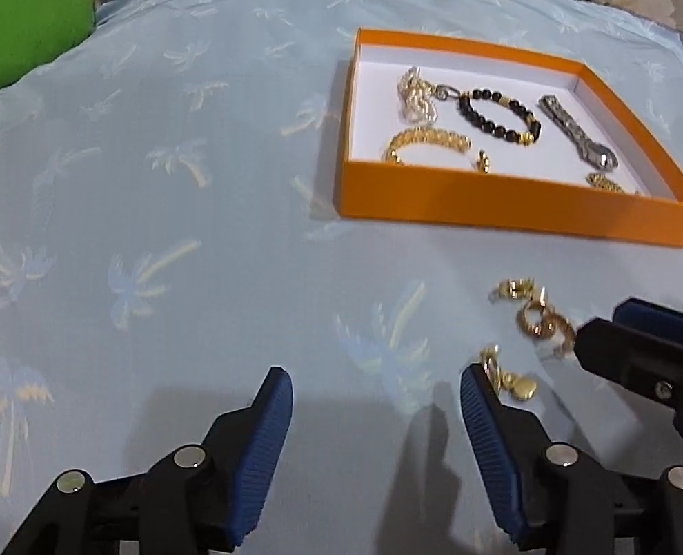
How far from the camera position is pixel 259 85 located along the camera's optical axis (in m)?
0.290

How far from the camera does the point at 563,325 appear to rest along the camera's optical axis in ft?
0.512

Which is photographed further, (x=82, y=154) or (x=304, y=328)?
(x=82, y=154)

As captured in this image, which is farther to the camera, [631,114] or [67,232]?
[631,114]

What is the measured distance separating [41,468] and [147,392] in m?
0.053

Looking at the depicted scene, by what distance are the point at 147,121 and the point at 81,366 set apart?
0.611ft

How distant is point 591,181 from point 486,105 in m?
0.103

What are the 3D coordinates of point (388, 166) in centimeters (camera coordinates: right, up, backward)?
(1.9, 4.6, -17.2)

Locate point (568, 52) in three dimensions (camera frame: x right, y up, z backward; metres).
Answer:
(0.243, 0.245, -0.365)

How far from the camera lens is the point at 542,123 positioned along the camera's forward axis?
0.275 metres

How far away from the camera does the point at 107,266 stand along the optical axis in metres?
0.172

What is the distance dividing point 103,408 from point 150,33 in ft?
1.271

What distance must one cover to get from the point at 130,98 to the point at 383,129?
20.2 cm

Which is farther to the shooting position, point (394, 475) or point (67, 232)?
point (67, 232)

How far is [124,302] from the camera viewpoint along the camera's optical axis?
16.0 centimetres

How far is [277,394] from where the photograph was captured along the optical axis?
104 mm

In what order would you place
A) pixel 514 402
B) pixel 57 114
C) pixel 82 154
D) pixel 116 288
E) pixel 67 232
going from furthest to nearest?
pixel 57 114 > pixel 82 154 > pixel 67 232 > pixel 116 288 > pixel 514 402

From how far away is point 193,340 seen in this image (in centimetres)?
15.0

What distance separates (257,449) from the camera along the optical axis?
0.086m

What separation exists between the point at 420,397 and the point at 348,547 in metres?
0.056

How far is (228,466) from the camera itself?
0.254 feet

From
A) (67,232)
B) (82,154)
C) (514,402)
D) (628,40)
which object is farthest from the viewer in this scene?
(628,40)

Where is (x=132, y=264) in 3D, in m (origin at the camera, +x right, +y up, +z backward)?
(-0.093, 0.005, -0.174)
